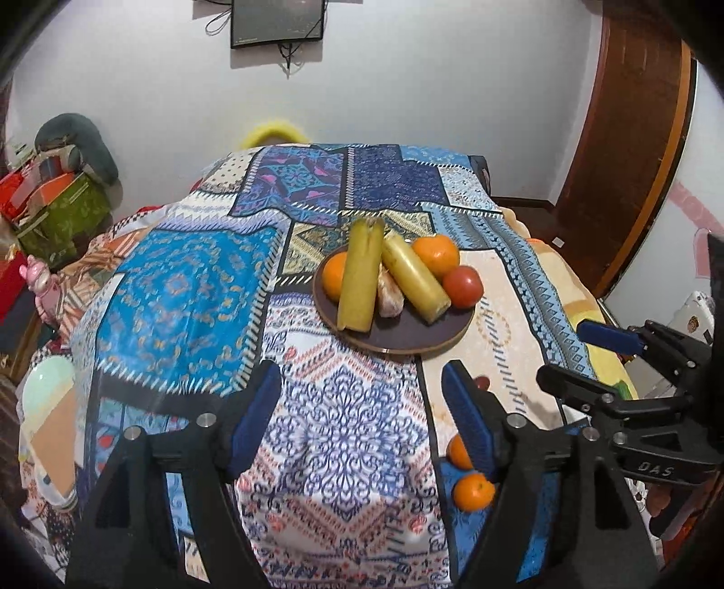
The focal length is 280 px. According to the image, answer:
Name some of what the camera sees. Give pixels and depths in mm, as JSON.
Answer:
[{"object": "mandarins", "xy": [472, 491], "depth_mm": 160}]

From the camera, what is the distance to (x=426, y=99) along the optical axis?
3.771 feet

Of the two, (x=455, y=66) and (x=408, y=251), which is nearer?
(x=408, y=251)

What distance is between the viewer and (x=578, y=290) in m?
0.38

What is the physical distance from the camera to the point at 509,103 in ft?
3.95

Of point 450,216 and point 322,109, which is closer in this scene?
point 450,216

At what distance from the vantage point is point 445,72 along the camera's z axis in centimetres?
104.3

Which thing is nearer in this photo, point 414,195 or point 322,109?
point 414,195

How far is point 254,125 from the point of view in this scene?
3.478ft

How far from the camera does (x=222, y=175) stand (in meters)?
0.47

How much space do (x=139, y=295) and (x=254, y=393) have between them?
28.5cm

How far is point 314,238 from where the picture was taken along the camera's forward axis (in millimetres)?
409

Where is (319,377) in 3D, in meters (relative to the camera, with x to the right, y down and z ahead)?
(-0.042, 0.081, 0.254)

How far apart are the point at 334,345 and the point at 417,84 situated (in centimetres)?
138.1

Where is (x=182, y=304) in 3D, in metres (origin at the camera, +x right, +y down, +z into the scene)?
(-0.207, 0.014, 0.270)

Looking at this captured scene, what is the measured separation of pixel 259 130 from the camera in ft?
3.55

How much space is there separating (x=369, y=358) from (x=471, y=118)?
156.4cm

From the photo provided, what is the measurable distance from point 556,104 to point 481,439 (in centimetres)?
217.8
